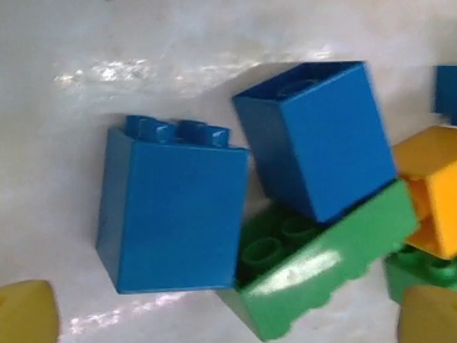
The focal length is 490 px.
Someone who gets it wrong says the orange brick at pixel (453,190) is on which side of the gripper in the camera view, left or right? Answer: left
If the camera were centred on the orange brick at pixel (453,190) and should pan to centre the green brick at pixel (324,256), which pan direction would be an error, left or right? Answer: right
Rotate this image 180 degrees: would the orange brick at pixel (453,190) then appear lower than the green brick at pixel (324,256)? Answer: yes
